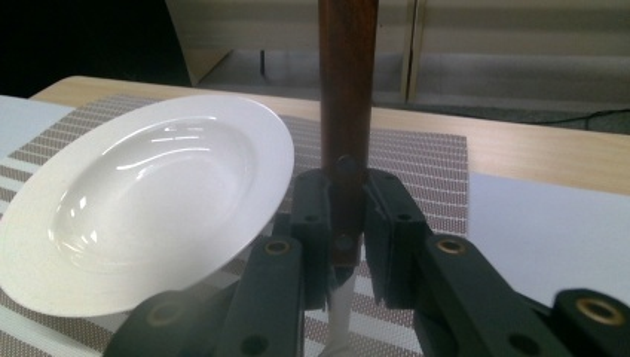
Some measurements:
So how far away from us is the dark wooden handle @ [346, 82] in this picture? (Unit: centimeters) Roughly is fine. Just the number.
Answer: 8
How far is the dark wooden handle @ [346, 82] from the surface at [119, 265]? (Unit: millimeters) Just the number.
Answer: 209
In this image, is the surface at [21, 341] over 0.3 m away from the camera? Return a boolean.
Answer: False
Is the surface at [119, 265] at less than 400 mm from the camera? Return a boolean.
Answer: True
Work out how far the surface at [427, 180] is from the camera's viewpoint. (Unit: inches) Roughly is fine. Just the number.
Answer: 10
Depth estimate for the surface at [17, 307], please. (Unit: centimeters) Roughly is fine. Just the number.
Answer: 21
